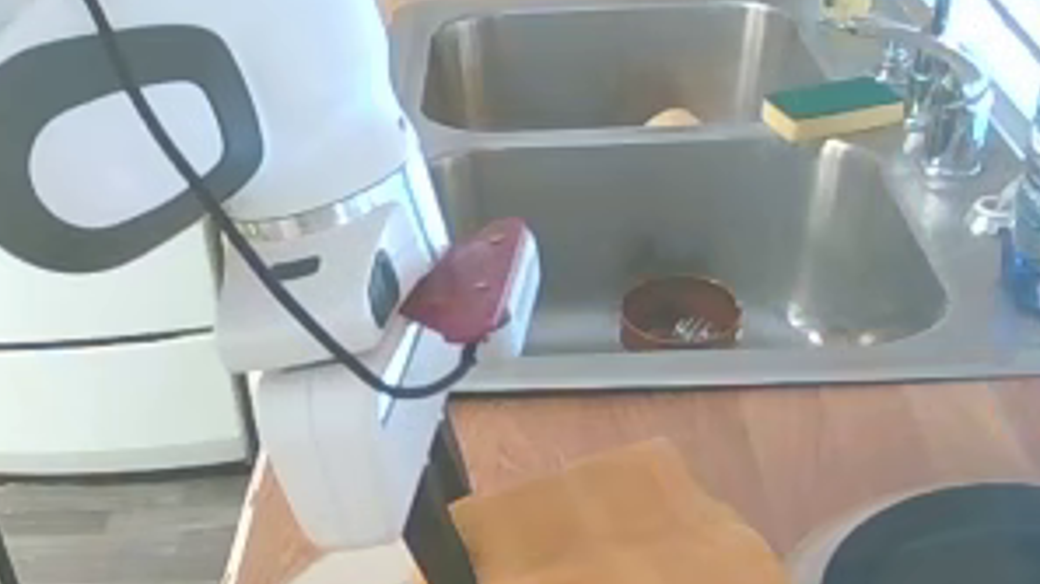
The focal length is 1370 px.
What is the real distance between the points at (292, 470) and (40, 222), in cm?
13.3
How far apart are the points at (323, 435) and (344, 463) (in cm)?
1.4
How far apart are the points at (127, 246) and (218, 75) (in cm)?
7.1
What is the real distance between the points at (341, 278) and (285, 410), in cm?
5.5
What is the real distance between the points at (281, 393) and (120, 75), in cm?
13.2
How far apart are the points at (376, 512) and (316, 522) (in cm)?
2.5
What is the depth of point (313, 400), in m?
0.520
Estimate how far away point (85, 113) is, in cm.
47.6
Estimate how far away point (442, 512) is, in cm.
62.4
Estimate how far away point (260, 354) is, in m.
0.519
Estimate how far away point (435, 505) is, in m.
0.619
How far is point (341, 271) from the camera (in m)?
0.522
